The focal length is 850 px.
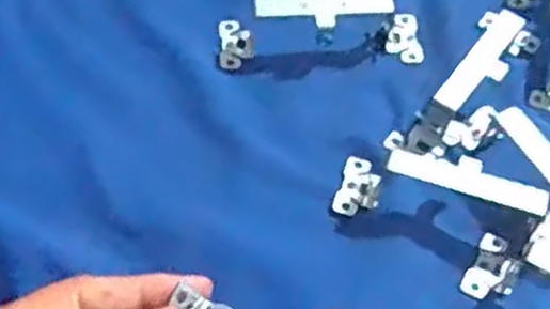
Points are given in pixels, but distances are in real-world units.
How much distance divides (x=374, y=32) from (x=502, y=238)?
13.3cm

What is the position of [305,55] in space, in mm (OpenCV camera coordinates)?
(16, -52, 448)

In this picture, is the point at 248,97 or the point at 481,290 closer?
the point at 481,290

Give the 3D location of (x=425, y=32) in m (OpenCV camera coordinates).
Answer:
(0.080, -0.065, 0.462)

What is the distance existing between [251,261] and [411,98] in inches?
4.78

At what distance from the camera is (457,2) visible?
47.5cm

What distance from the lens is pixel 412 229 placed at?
1.300ft

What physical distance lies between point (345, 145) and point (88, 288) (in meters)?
0.170

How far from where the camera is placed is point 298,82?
1.443ft

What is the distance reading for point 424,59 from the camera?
45.1 cm

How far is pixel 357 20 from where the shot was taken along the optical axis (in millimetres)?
463

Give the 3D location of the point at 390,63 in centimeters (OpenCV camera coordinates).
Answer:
(6.0, -4.7, 45.0)

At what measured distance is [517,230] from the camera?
39.4 cm

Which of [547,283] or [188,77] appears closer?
[547,283]

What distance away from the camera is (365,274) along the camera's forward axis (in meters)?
0.388

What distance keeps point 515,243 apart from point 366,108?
98 mm

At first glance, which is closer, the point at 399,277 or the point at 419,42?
the point at 399,277

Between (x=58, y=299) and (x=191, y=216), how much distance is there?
120 mm

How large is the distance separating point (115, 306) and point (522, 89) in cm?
25.5

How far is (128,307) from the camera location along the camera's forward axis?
29.2 centimetres

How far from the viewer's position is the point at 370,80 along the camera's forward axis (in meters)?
0.444
